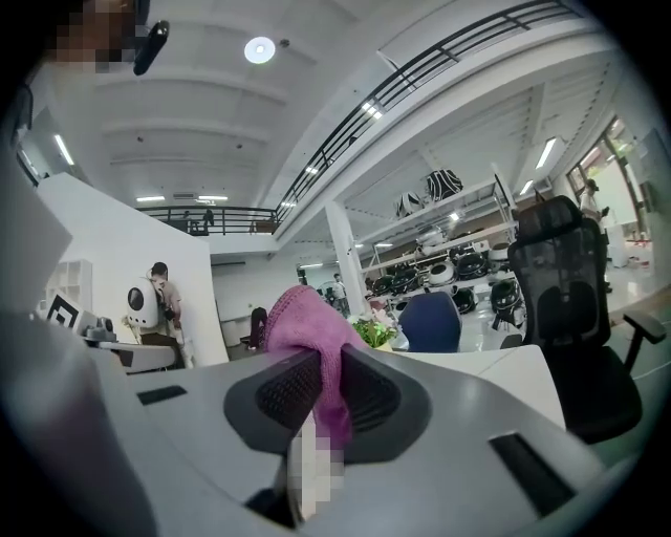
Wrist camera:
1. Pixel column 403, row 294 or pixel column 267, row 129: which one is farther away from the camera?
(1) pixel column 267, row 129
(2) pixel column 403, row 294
(1)
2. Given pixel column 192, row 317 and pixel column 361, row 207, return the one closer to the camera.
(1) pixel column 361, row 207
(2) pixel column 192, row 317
(2)
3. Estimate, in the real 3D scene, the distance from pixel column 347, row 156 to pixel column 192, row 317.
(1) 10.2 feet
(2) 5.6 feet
(1)
